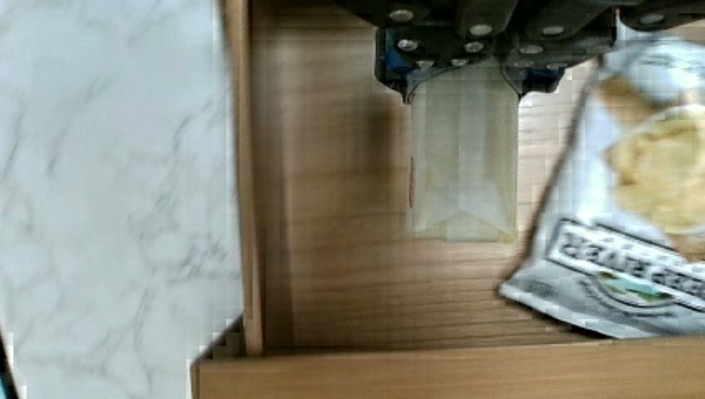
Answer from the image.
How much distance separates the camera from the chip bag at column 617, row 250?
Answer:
0.292 m
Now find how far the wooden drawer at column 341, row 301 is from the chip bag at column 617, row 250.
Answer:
0.169 m
